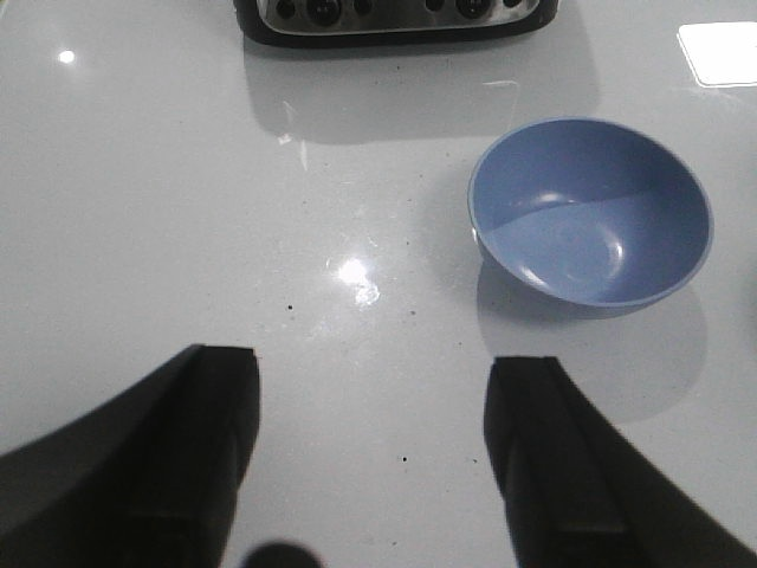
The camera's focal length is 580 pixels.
Planning a pinch grasp: is the blue bowl narrower than the 310 millimetres finger gap?
(A) Yes (B) No

(A) Yes

depth of the blue bowl
(A) 826 millimetres (B) 1747 millimetres (C) 390 millimetres (D) 185 millimetres

(C) 390 millimetres

